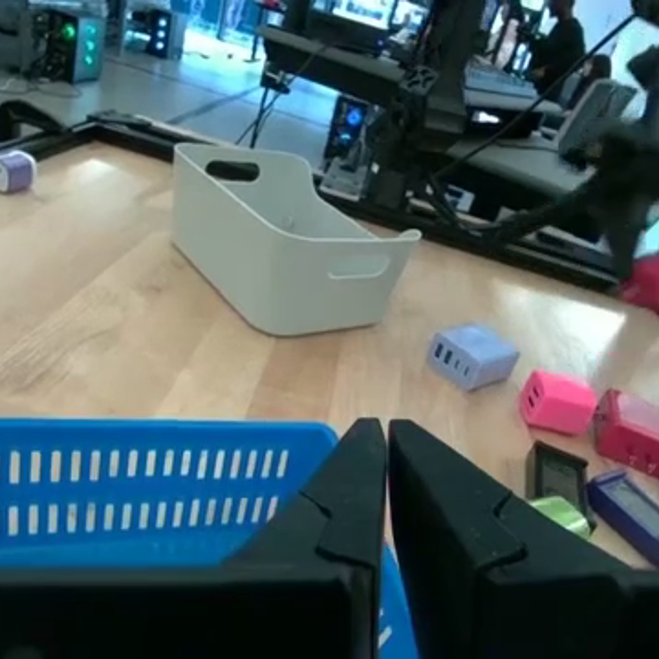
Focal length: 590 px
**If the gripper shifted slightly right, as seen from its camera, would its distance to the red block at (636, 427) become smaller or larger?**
Smaller

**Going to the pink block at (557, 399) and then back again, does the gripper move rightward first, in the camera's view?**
Yes

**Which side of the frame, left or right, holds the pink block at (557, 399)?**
Right

